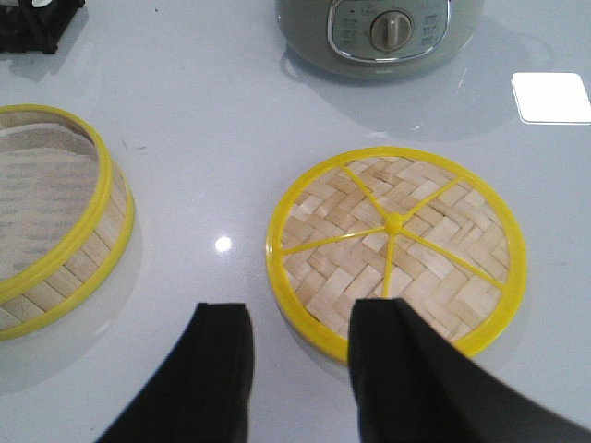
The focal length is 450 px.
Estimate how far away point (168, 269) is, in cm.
41.7
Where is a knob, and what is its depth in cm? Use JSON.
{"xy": [391, 31], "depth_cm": 45.3}
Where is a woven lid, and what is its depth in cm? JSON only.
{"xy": [386, 221], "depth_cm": 38.1}
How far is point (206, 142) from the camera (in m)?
0.506
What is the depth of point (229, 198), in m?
0.460
